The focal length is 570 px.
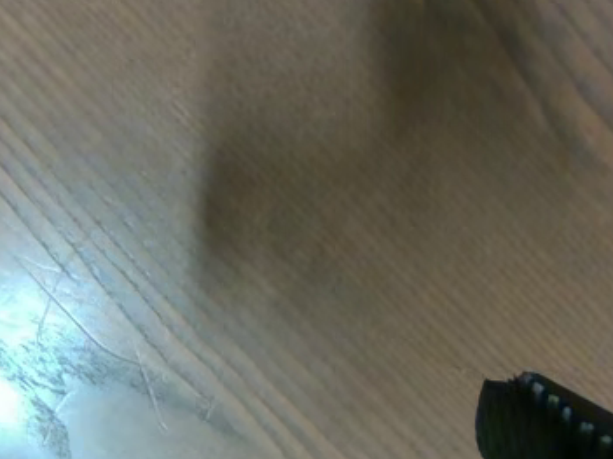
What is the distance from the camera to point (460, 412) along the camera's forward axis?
0.252 metres

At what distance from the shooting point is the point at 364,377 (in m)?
0.243

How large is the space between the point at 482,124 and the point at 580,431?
186mm

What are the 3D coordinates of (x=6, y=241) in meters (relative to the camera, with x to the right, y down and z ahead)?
(-0.120, 0.005, 0.212)

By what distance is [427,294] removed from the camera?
24.7 centimetres

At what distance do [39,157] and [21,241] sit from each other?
1.35 inches

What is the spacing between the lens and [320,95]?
0.774 feet

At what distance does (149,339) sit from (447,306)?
0.410 feet

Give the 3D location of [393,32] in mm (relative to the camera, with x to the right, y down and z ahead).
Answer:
(36, -83, 241)

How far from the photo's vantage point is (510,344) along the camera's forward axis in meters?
0.255

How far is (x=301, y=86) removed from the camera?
234 millimetres

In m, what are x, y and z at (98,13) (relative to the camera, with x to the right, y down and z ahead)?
(-0.084, -0.088, 0.216)

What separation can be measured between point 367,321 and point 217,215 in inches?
3.01

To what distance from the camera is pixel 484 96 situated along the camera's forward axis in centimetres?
25.0

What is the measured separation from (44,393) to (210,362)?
68 millimetres

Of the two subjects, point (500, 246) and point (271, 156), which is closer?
point (271, 156)

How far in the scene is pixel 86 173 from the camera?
218 mm

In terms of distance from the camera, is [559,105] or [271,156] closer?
[271,156]

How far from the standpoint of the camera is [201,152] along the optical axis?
227 millimetres

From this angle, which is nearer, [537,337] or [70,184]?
[70,184]

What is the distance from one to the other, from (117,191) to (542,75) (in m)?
0.186
